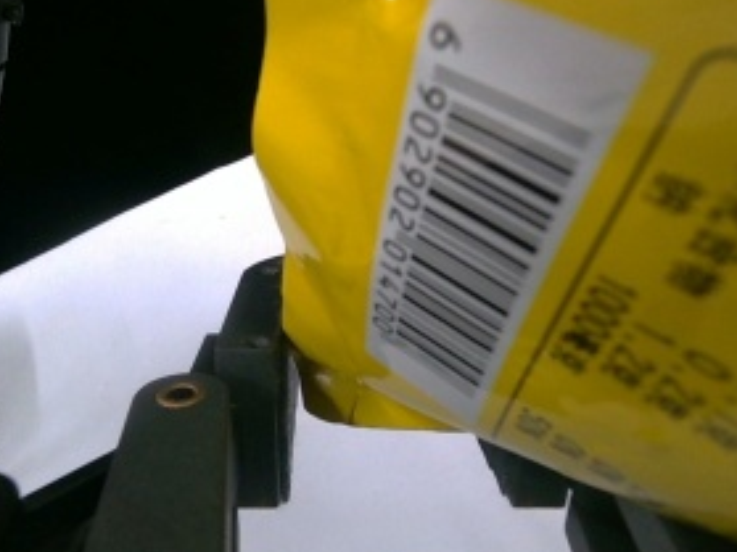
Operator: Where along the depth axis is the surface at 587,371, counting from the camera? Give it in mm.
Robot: 54
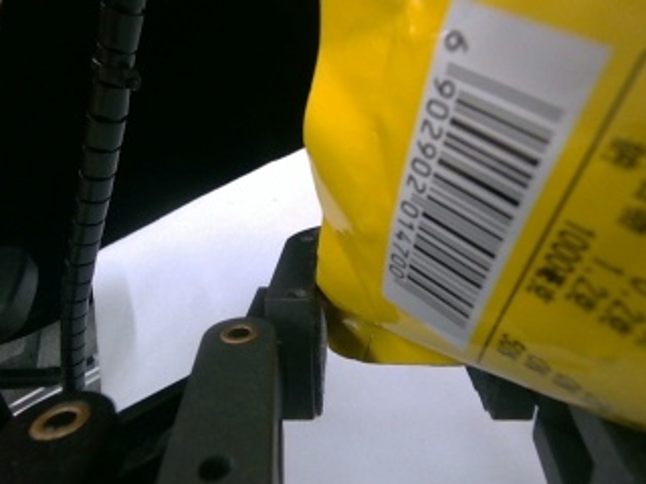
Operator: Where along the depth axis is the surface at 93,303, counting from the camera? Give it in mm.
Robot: 351
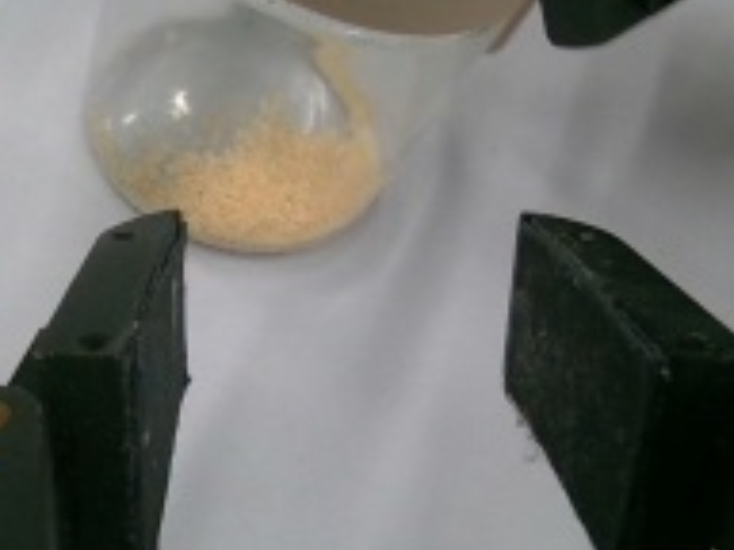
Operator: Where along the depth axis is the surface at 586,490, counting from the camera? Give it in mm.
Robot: 91
